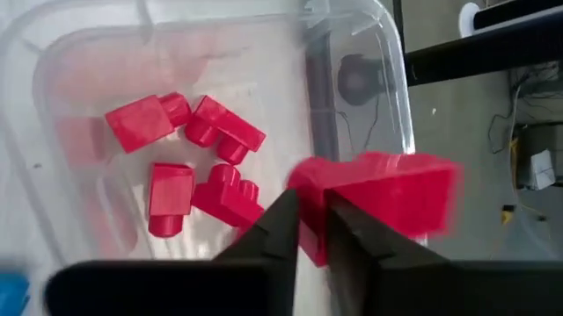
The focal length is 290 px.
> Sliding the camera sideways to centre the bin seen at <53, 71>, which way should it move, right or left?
left
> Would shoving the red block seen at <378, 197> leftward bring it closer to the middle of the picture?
yes
